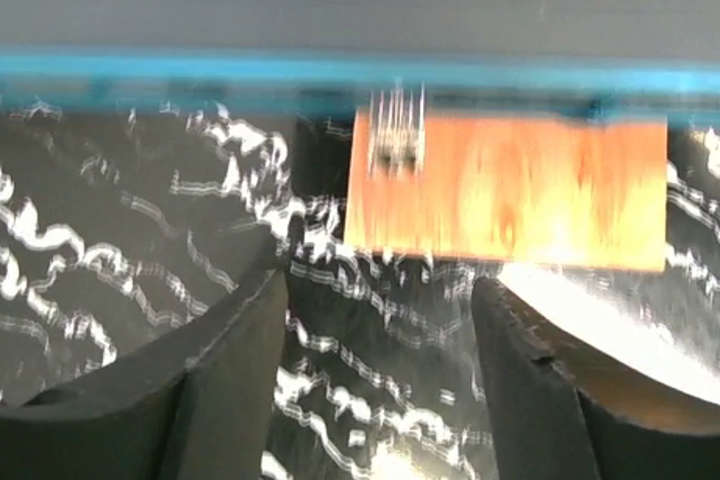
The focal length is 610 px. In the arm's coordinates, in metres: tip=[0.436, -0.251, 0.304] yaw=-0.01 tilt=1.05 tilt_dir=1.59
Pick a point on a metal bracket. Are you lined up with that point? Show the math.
Metal bracket: pixel (395, 152)
Spot straight below the gripper: (407, 313)
Error right in the image: about 0.005 m
Error up in the image: about 0.034 m
Image right, in the arm's axes = (cos(yaw), sin(yaw)) = (cos(-0.01), sin(-0.01)) = (1.000, -0.010)
Image up, in the arm's axes = (-sin(yaw), cos(yaw)) = (0.010, 1.000)
Move = error right * image right + error up * image up = 0.005 * (1.000, -0.010) + 0.034 * (0.010, 1.000) = (0.005, 0.034) m
New position = tip + move = (0.436, -0.251) + (0.005, 0.034) = (0.441, -0.217) m
Distance to move = sqrt(0.005^2 + 0.034^2) = 0.034 m
Lined up (within 0.02 m)? 0.034 >= 0.02, so no
